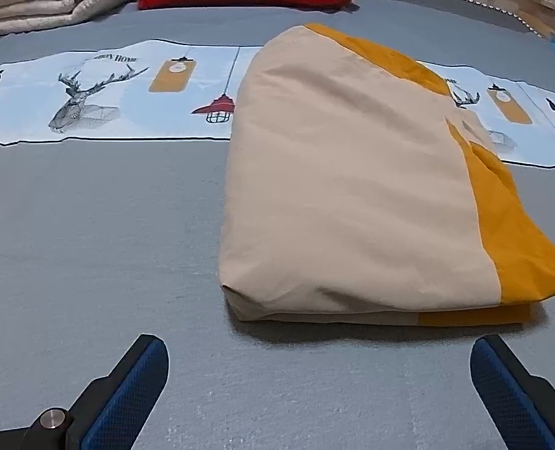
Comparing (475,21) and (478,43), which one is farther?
(475,21)

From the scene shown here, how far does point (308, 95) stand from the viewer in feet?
1.251

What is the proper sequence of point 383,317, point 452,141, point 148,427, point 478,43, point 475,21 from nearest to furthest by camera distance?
1. point 148,427
2. point 383,317
3. point 452,141
4. point 478,43
5. point 475,21

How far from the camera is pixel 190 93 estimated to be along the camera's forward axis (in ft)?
1.780

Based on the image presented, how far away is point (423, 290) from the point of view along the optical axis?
0.254m

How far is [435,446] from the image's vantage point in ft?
0.759

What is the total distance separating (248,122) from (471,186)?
222mm

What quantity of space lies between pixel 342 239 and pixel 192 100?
1.216 ft

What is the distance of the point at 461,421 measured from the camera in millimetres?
243

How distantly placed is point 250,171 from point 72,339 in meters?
0.213

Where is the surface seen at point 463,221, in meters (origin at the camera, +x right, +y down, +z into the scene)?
(0.154, -0.003, 0.288)

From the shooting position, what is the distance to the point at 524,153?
0.494 meters

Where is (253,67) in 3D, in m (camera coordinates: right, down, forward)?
(-0.033, -0.191, 0.433)

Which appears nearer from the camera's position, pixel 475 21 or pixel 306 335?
pixel 306 335

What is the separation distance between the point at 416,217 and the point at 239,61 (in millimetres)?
473

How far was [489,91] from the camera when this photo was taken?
2.071 feet

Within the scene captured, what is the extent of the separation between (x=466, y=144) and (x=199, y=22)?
0.673m

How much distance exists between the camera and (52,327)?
0.285 m

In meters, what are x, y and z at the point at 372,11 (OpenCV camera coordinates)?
(0.249, -0.600, 0.906)

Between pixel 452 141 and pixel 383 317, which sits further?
pixel 452 141

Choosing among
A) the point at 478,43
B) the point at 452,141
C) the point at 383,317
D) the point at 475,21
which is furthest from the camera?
the point at 475,21

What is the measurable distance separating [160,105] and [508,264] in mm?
488

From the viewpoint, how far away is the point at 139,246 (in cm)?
34.7
